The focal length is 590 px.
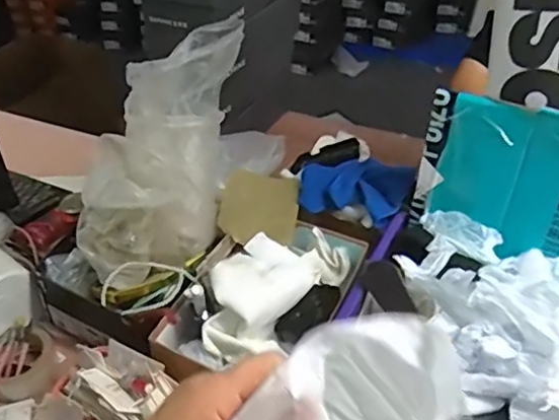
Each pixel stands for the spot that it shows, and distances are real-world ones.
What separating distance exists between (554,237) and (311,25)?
2.222m

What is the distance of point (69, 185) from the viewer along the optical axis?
1138 millimetres

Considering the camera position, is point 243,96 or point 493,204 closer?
point 493,204

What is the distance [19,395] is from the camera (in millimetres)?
758

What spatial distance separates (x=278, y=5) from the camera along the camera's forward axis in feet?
3.653

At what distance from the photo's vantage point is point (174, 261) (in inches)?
30.88

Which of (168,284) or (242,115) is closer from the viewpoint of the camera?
(168,284)

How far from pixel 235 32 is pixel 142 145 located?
0.655 feet

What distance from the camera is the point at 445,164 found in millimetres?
780

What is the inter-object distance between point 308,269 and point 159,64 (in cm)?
32.9

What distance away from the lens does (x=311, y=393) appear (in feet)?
0.975

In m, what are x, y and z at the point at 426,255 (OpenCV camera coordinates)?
(0.179, 0.055, 0.752)

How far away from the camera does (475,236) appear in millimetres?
787

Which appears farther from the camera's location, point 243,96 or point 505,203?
point 243,96

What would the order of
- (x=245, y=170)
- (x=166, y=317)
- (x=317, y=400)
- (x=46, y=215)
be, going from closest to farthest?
(x=317, y=400)
(x=166, y=317)
(x=245, y=170)
(x=46, y=215)

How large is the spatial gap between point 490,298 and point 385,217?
22.2 cm

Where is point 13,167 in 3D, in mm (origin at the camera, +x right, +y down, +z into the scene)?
(-513, -82, 1079)

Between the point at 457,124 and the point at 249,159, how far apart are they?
34.8cm

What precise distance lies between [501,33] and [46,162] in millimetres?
859

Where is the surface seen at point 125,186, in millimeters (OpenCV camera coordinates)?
(-206, -32, 765)

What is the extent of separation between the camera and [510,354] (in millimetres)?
641

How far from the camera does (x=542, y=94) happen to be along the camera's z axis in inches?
26.75

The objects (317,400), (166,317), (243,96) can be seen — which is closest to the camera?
(317,400)
